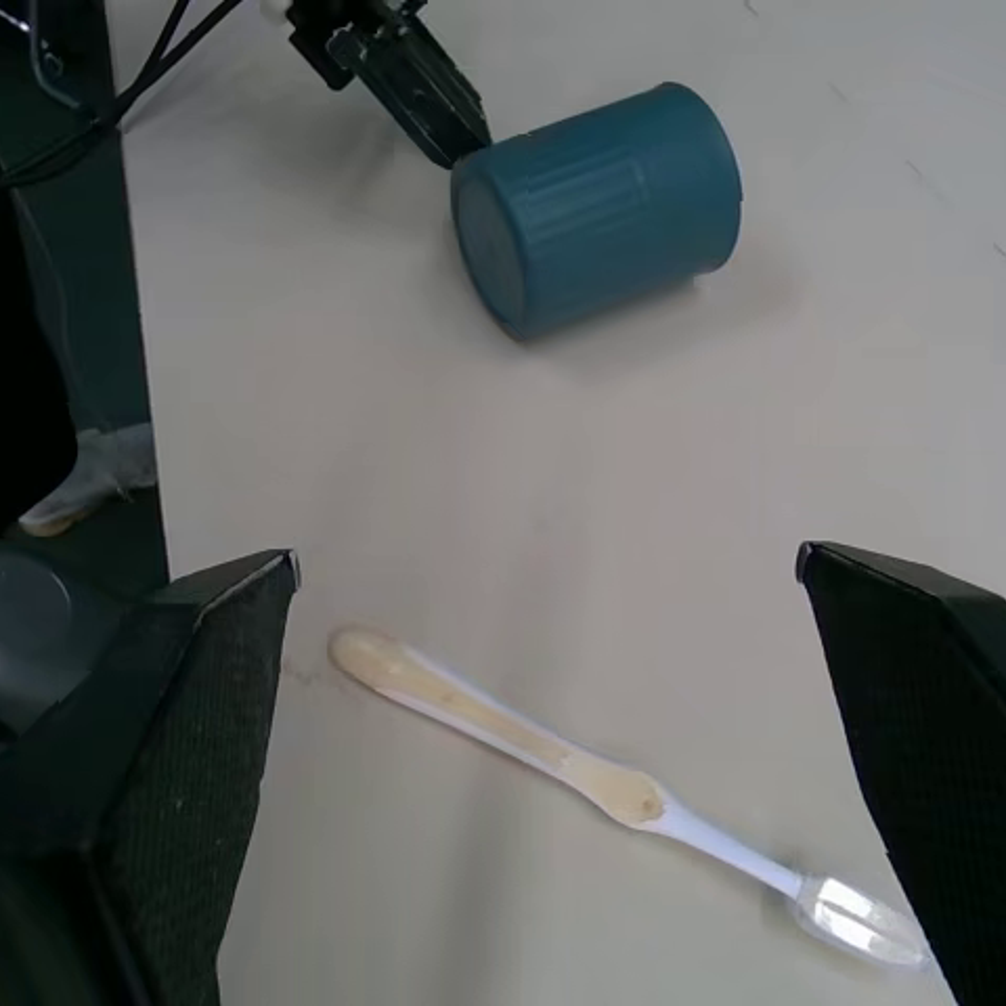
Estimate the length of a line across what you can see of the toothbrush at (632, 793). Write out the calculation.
True size ≈ 1.6 cm
Edge pixels: (617, 821), (643, 774)
Size in the image = √((643 − 617)² + (821 − 774)²) = 54 px
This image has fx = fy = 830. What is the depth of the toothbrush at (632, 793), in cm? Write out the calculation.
Depth = focal length × true size ÷ size in the image = 830 × 1.6 ÷ 54 = 24.6 cm
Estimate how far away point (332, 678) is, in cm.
26.4
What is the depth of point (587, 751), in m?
0.250
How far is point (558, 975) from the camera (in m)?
0.217
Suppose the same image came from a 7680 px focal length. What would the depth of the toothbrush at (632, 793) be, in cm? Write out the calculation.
Depth = focal length × true size ÷ size in the image = 7680 × 1.6 ÷ 54 = 227.6 cm
